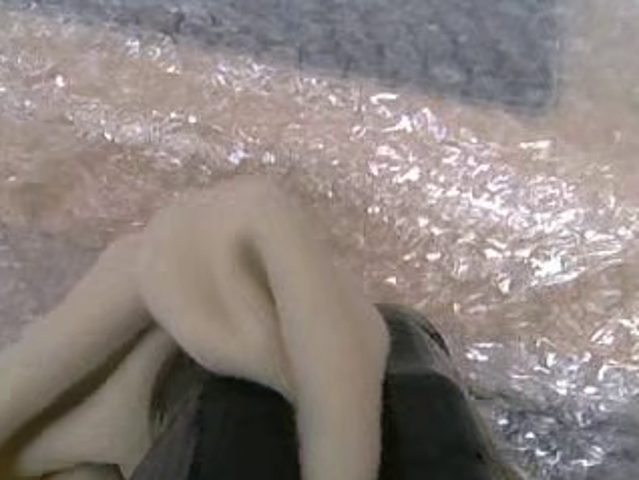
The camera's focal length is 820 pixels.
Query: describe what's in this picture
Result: A cream cloth is bunched over a dark gripper at the bottom, with shiny crinkled clear plastic over a tan and grey surface behind it.
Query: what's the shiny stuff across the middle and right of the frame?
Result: It looks like crinkled clear plastic wrap reflecting the light.
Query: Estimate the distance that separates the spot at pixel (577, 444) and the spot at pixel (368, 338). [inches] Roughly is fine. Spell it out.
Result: Seven inches.
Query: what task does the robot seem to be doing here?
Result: Picking up or moving a cloth
